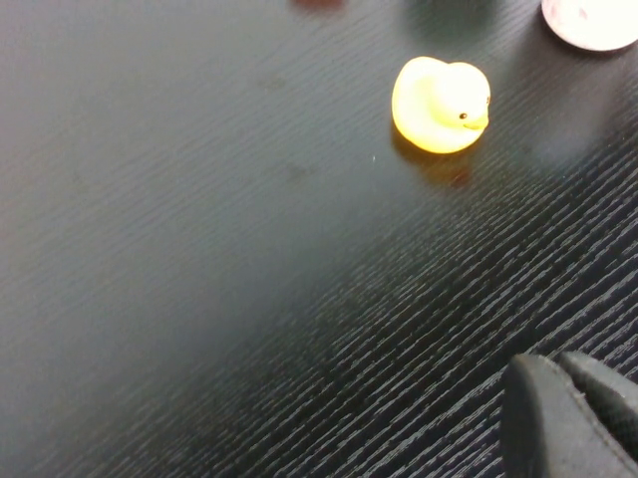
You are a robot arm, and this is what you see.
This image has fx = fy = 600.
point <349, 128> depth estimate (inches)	12.8
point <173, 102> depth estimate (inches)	13.4
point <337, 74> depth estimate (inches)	13.4
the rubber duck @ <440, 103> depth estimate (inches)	11.2
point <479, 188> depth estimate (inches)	11.9
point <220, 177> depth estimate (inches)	12.5
